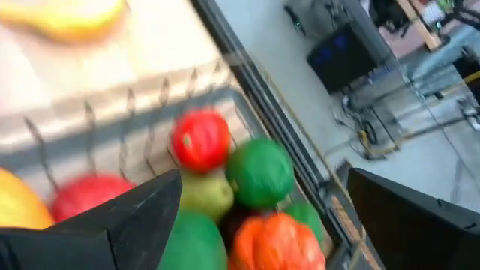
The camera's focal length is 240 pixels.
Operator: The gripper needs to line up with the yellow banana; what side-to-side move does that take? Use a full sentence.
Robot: For the fingers to line up with the yellow banana, the hand should shift 18.8cm left.
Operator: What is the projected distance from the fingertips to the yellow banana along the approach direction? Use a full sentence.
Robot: The approach depth from the fingertips to the yellow banana is about 18.7cm.
